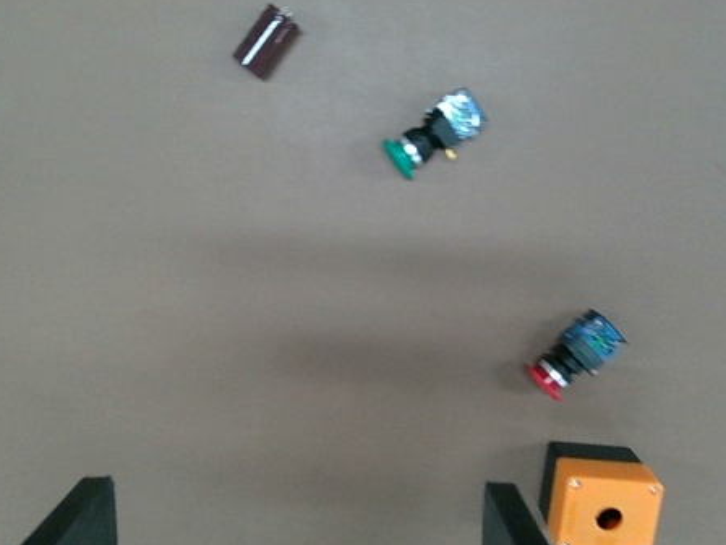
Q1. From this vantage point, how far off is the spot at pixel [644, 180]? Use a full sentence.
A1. The distance between the lens and the spot at pixel [644, 180] is 522 millimetres.

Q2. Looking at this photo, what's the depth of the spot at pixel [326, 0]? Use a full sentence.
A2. The camera is separated from the spot at pixel [326, 0] by 498 millimetres.

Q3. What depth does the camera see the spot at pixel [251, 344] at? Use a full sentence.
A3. In camera coordinates, the spot at pixel [251, 344] has a depth of 559 millimetres.

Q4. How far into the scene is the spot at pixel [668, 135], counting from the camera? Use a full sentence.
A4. The spot at pixel [668, 135] is at a depth of 514 millimetres.

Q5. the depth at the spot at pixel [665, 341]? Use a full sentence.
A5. The spot at pixel [665, 341] is at a depth of 550 millimetres.

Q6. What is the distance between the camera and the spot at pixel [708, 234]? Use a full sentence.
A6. The spot at pixel [708, 234] lies at roughly 530 millimetres from the camera.

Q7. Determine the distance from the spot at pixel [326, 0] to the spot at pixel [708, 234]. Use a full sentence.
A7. The spot at pixel [326, 0] and the spot at pixel [708, 234] sit about 370 millimetres from each other.

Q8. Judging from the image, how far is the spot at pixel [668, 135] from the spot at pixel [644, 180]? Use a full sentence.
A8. The distance separating the spot at pixel [668, 135] and the spot at pixel [644, 180] is roughly 40 millimetres.

